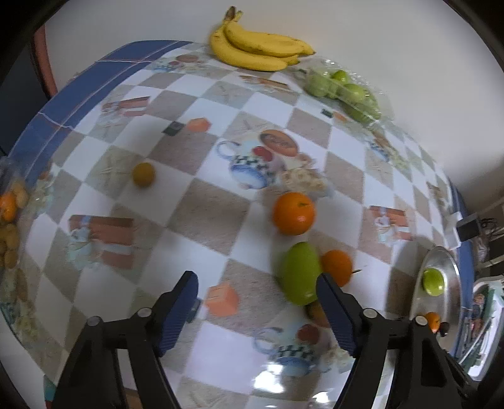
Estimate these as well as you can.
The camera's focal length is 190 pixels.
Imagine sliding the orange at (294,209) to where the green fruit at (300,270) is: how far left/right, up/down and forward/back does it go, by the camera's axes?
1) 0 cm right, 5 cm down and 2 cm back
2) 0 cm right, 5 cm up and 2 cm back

1

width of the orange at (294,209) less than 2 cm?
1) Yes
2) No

2

